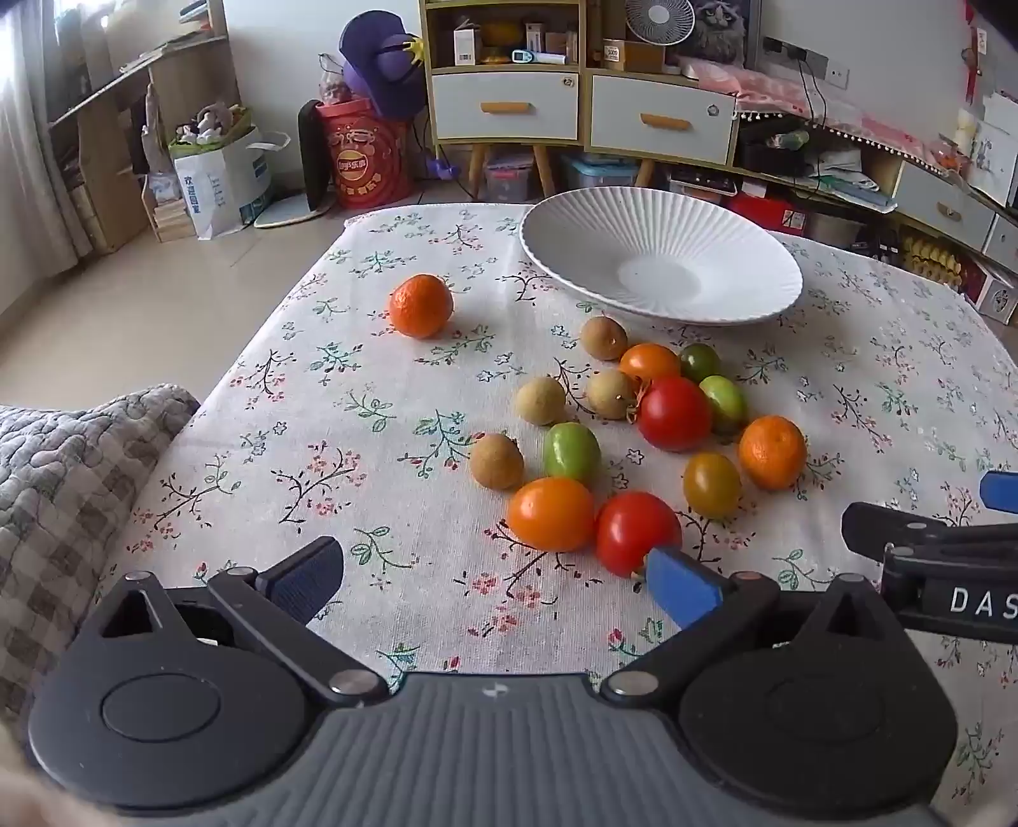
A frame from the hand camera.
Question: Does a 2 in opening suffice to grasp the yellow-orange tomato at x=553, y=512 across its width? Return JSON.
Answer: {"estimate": true}

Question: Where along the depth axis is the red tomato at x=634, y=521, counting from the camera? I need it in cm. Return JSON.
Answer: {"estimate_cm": 17.9}

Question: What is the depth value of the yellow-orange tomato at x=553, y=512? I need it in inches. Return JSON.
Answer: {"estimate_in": 7.6}

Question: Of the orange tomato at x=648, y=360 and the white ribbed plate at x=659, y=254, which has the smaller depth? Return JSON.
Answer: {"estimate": "orange tomato"}

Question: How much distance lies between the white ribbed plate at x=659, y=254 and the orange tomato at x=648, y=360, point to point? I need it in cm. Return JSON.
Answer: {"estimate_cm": 15.9}

